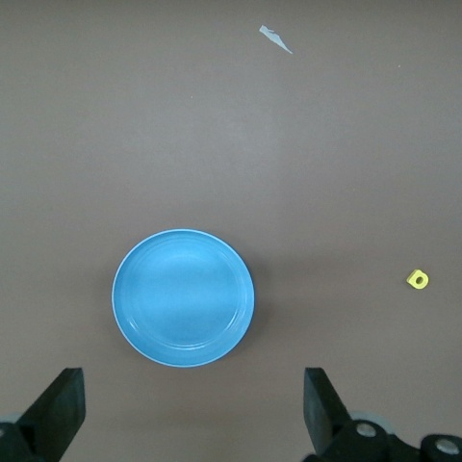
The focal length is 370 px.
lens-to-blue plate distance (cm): 54
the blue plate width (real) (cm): 20
